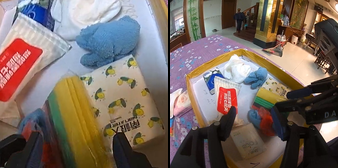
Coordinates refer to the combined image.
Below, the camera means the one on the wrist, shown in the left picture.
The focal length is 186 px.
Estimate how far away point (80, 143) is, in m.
0.131
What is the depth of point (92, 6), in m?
0.184
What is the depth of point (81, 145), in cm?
13.1
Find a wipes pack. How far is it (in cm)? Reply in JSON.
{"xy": [22, 63], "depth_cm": 18.9}
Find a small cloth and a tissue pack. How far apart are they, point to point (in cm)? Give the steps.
Small cloth: at (109, 44), depth ~ 14.6 cm
Tissue pack: at (125, 96), depth ~ 14.0 cm
Difference in the image plane ~ 4.4 cm
Depth difference = 14.6 - 14.0 = 0.6 cm
Distance = sqrt(difference in the image plane**2 + depth difference**2) = sqrt(4.4**2 + 0.6**2) = 4.4 cm
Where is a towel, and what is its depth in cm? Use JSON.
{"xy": [91, 0], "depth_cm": 18.3}
